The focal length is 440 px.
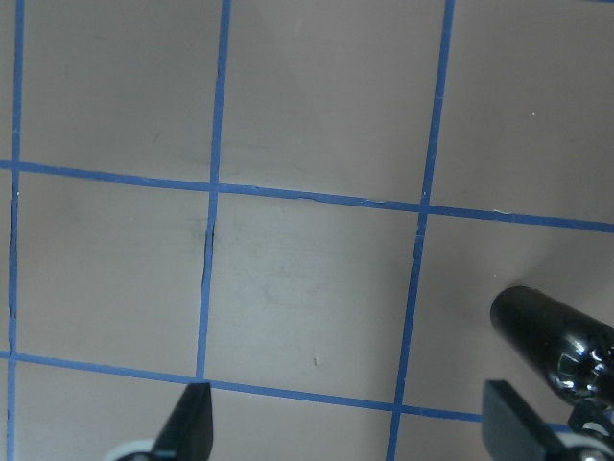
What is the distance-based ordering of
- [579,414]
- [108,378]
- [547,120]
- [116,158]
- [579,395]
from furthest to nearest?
1. [108,378]
2. [116,158]
3. [547,120]
4. [579,395]
5. [579,414]

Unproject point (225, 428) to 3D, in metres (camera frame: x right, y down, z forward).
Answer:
(-0.105, 0.246, 0.548)

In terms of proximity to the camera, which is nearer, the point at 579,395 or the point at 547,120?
the point at 579,395

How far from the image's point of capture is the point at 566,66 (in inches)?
18.59

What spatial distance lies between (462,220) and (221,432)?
388 mm

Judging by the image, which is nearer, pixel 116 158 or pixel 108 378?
pixel 116 158

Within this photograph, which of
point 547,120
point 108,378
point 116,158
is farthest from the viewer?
point 108,378

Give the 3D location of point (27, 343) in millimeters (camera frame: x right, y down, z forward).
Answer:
(-356, 142, 554)

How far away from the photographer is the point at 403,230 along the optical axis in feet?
1.656

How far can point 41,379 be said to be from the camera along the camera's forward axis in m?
0.558

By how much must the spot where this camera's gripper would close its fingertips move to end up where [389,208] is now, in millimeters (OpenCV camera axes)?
(77, -82, 342)

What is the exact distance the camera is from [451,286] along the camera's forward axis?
50.8 centimetres

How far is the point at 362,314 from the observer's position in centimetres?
51.9

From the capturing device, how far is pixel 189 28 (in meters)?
0.495

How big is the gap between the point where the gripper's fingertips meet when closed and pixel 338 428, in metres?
0.420

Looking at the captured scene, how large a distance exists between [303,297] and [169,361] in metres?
0.185

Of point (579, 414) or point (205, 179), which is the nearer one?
point (579, 414)

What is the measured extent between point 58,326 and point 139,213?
0.179 meters

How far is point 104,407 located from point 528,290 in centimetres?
52.6

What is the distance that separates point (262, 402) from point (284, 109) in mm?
349

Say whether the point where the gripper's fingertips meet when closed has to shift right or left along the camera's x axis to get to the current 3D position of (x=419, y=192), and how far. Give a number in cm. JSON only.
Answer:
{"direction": "right", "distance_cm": 11.0}

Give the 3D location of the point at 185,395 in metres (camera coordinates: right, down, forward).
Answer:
(-0.039, 0.051, 0.136)

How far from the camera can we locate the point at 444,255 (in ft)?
1.656

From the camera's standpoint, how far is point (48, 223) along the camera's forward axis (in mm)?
533

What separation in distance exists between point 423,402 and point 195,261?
31.8cm

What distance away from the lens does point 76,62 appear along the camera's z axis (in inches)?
20.01

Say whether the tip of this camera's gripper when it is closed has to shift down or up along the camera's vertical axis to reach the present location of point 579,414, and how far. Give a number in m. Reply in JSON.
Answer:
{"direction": "down", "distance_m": 0.074}
